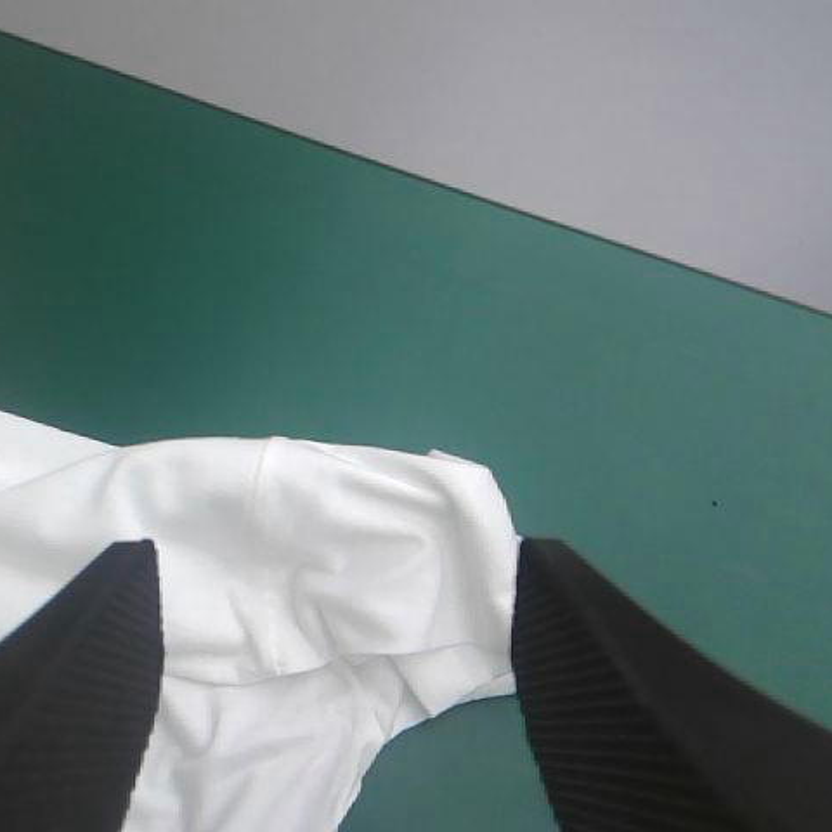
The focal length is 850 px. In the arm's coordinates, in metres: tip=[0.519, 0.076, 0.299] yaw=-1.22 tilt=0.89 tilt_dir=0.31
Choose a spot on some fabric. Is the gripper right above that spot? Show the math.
Fabric: at (337, 576)
Going straight down, the gripper lands at: (285, 771)
Gap right in the image ≈ 0.018 m
Gap up in the image ≈ 0.071 m
Image right, in the arm's axes = (cos(yaw), sin(yaw)) = (cos(-1.22), sin(-1.22)) = (0.344, -0.939)
Image up, in the arm's axes = (-sin(yaw), cos(yaw)) = (0.939, 0.344)
Move = gap right × image right + gap up × image up = 0.018 × (0.344, -0.939) + 0.071 × (0.939, 0.344) = (0.073, 0.008) m
Target = tip + move = (0.519, 0.076) + (0.073, 0.008) = (0.592, 0.084) m
Distance to move = √(0.073² + 0.008²) = 0.073 m
Lined up (within 0.02 m)? 0.073 ≥ 0.02, so no
